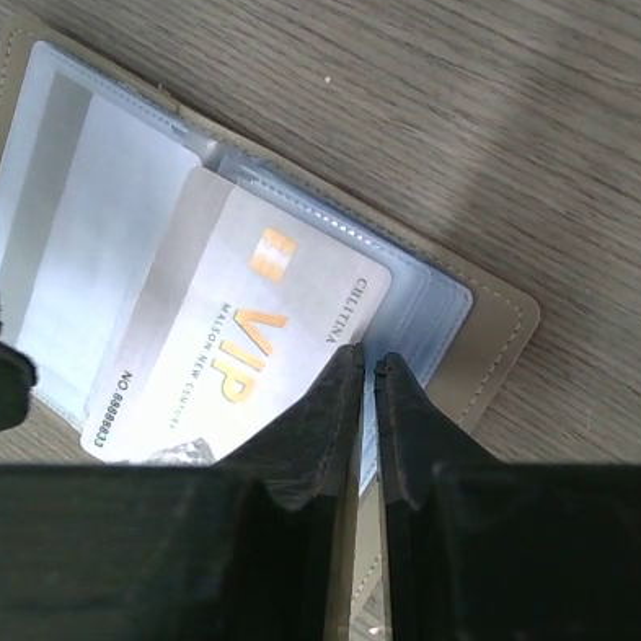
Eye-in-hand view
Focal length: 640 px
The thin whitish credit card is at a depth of 15.3 cm.
